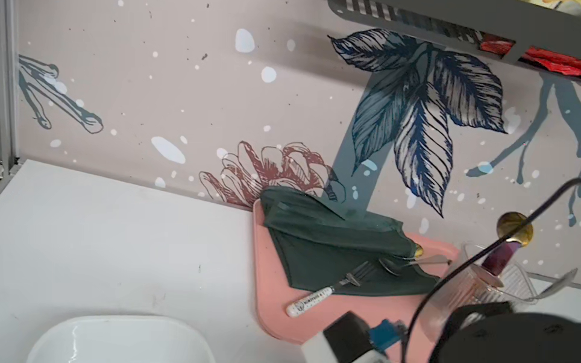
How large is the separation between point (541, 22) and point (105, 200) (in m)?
0.554

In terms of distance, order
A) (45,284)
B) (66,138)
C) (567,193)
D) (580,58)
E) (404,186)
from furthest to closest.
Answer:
(567,193) > (404,186) > (66,138) > (580,58) > (45,284)

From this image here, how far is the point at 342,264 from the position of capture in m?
0.643

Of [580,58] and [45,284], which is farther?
[580,58]

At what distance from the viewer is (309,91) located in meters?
0.662

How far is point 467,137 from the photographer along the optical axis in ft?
2.452

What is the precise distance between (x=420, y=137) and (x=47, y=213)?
1.953ft

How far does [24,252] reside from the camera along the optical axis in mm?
442

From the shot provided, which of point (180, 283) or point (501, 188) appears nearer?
point (180, 283)

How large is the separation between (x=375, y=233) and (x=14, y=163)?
61.4 centimetres

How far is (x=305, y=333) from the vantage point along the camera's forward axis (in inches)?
20.13

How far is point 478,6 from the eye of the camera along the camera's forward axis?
17.82 inches

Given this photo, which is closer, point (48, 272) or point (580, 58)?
point (48, 272)

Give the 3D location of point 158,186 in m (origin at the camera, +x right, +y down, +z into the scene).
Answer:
(-0.235, 0.007, 0.686)

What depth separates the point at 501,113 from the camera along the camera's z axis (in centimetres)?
73.7

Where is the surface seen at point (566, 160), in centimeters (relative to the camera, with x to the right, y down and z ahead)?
(44.3, -3.1, 79.9)

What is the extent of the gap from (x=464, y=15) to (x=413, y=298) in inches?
14.48

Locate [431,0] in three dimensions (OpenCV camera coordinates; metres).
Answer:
(0.131, -0.166, 0.445)

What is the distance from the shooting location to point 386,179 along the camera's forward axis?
2.500 ft

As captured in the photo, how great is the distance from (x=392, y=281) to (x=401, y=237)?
9.1cm

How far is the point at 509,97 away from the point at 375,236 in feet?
0.933

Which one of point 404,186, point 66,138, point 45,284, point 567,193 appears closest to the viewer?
point 45,284

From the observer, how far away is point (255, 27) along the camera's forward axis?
23.59 inches
